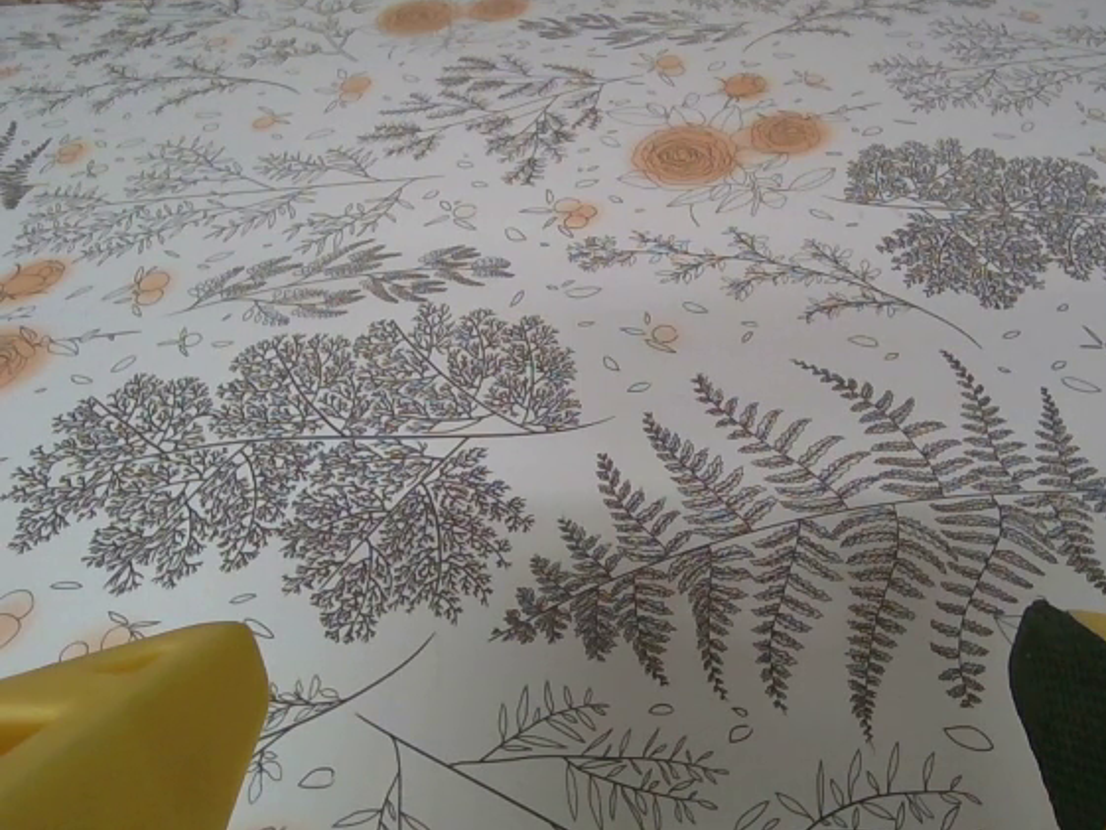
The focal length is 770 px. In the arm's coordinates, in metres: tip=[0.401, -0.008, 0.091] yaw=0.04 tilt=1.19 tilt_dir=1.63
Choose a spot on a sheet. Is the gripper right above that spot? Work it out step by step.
Sheet: at (633, 369)
Where the gripper would land: (663, 812)
Offset right in the picture: about -0.004 m
Offset up in the picture: about 0.115 m
Picture right, in the arm's axes = (cos(yaw), sin(yaw)) = (cos(0.04), sin(0.04)) = (0.999, 0.040)
Picture up, in the arm's axes = (-sin(yaw), cos(yaw)) = (-0.040, 0.999)
Move = offset right * picture right + offset up * picture up = -0.004 * (0.999, 0.040) + 0.115 * (-0.040, 0.999) = (-0.009, 0.115) m
Target = tip + move = (0.401, -0.008) + (-0.009, 0.115) = (0.392, 0.107) m
Distance to move = sqrt((-0.009)^2 + 0.115^2) = 0.115 m
Lined up (within 0.02 m)? 0.115 >= 0.02, so no
